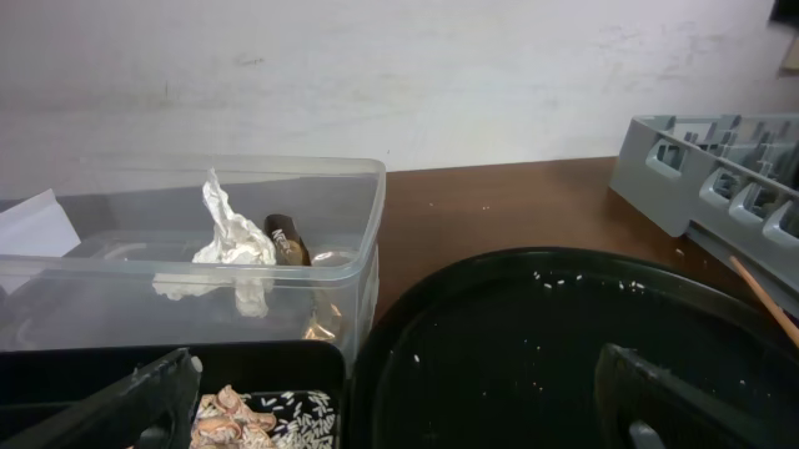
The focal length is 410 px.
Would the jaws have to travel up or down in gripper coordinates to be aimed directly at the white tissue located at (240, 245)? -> Move down.
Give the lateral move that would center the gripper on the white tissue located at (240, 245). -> Looks like 13.9 centimeters to the left.
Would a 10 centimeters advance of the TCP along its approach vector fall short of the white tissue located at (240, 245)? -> Yes.
